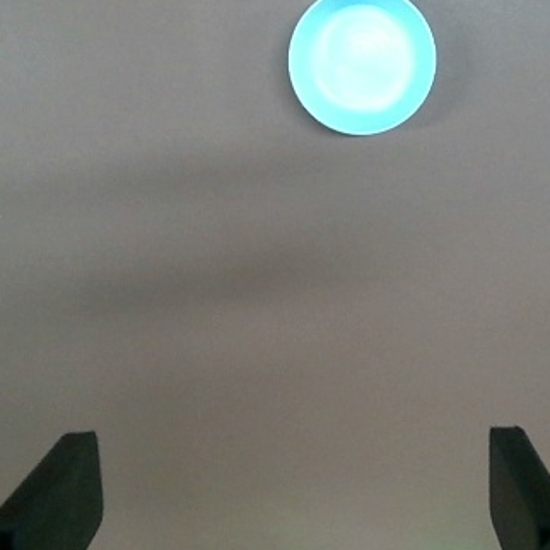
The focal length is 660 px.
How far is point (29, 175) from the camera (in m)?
0.614
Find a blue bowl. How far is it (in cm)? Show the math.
Pixel: (362, 58)
Endpoints: (287, 60), (436, 60)
Apparent span = 436 - 287 = 149 px
Real span ≈ 12.5 cm
Depth = focal length × real span / apparent span = 660 × 12.5 / 149 = 55.4 cm
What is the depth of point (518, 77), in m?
0.581
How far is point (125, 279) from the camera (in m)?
0.633
